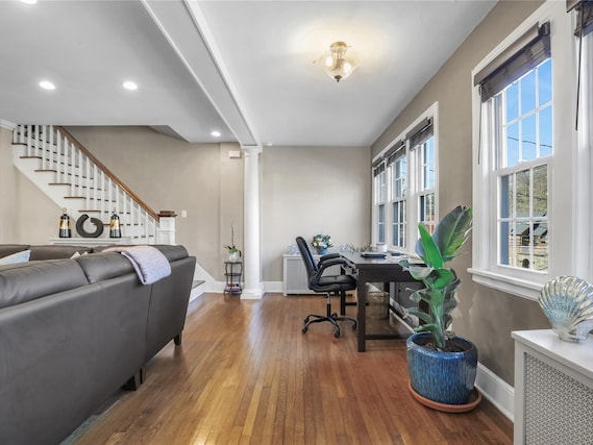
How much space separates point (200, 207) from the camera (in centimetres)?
516

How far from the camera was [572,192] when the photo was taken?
1.30 metres

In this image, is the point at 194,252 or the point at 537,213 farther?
the point at 194,252

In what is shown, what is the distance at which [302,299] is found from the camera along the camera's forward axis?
4538 millimetres

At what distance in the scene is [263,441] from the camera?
152cm

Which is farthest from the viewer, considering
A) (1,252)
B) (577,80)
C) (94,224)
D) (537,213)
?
(94,224)

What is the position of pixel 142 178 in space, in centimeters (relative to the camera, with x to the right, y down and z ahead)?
(-265, -75, 520)

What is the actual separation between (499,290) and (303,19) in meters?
2.13

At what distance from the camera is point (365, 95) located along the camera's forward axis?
3100mm

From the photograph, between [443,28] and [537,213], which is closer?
[537,213]

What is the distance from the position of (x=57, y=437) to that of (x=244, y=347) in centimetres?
155

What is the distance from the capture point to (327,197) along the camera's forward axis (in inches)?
201

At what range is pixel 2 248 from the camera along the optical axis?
2926mm

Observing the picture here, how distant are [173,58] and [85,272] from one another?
78.6 inches

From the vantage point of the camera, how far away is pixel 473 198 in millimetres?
2016

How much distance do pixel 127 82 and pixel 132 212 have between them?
2169 mm

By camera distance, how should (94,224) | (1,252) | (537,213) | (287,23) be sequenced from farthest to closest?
(94,224) > (1,252) > (287,23) > (537,213)

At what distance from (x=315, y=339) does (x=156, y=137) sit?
4309 mm

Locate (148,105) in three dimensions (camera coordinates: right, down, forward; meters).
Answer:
(-1.77, -1.40, 3.62)

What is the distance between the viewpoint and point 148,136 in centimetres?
519

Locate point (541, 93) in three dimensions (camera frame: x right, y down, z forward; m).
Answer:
(1.33, -0.70, 1.57)

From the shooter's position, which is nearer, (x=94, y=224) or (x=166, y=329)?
(x=166, y=329)

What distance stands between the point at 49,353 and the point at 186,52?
2.03 metres
